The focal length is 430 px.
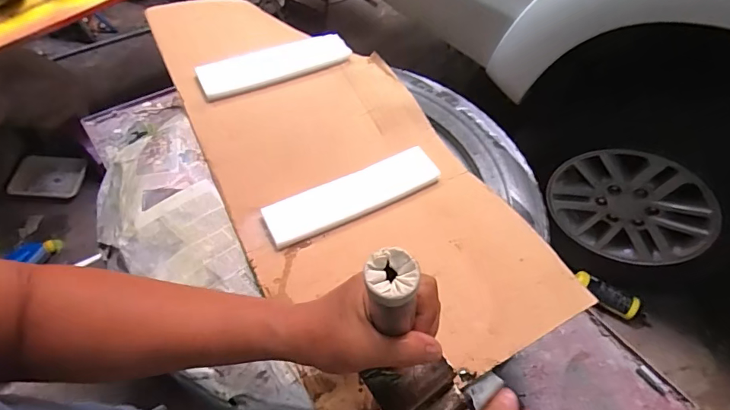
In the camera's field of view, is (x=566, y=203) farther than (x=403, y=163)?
Yes

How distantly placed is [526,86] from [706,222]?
0.63 metres

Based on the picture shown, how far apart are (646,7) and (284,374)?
1.07 metres

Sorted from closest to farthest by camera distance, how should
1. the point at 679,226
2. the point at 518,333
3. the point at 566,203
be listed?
the point at 518,333, the point at 679,226, the point at 566,203

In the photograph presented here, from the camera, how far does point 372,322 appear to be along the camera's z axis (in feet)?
1.01

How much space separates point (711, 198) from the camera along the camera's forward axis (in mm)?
1209

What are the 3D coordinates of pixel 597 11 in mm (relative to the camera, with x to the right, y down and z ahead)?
(544, -456, 1021)

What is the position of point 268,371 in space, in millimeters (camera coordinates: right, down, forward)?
(-115, 198, 510)

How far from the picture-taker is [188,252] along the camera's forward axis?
59.1cm

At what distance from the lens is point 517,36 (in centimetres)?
117.0

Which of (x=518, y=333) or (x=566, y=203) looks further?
(x=566, y=203)

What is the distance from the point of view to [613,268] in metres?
1.53

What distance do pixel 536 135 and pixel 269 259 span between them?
1150mm

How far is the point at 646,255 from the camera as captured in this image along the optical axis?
145.3 centimetres

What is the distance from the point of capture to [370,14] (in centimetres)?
258.7

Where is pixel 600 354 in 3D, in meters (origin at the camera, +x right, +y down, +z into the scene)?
(0.420, 0.268, 0.791)

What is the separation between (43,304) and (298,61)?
59.6 centimetres

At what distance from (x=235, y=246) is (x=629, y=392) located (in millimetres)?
704

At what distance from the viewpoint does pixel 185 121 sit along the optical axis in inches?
28.46

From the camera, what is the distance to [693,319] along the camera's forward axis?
1.68 meters

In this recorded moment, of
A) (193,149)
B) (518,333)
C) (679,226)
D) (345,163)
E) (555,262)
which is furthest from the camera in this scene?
(679,226)

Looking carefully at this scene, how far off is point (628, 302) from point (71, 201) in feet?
6.94

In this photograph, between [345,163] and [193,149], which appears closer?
[193,149]
